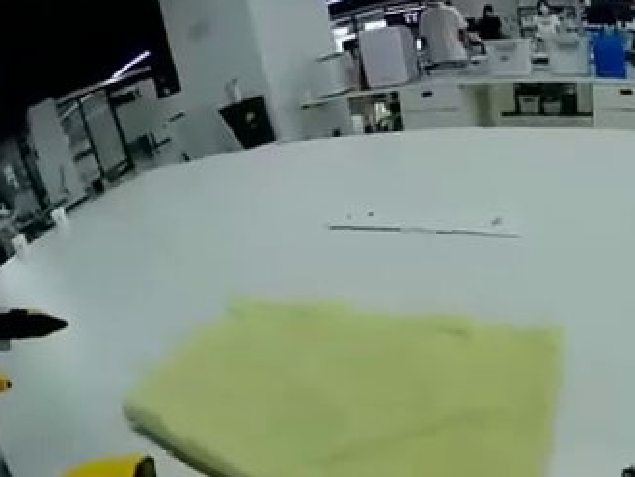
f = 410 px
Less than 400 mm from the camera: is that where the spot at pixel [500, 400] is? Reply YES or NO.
YES.
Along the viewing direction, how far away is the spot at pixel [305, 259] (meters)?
0.567 m.
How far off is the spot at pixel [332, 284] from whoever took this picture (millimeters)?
484 mm.
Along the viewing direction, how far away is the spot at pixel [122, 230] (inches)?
41.0 in.
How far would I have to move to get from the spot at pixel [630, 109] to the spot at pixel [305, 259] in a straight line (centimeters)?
209.1 cm.
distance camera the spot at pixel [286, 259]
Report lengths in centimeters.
58.4 cm.
